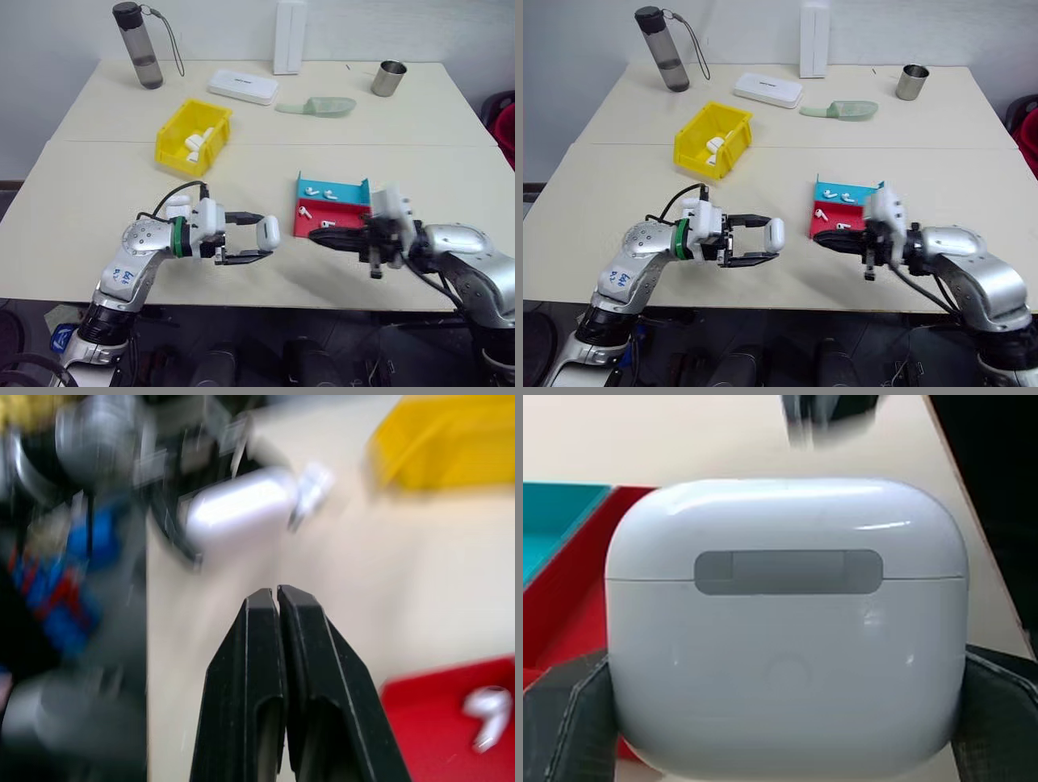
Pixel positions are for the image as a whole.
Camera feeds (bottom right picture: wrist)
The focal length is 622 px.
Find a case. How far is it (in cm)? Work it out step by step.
Position in the image: (785, 624)
Edges: (607, 630), (966, 630)
Span in the image = 966 − 607 = 359 px
Actual span ≈ 5.1 cm
Distance from the camera = focal length × actual span / span in the image = 622 × 5.1 / 359 = 8.8 cm
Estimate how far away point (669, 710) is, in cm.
8.8
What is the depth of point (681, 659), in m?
0.087
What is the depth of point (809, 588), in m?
0.085
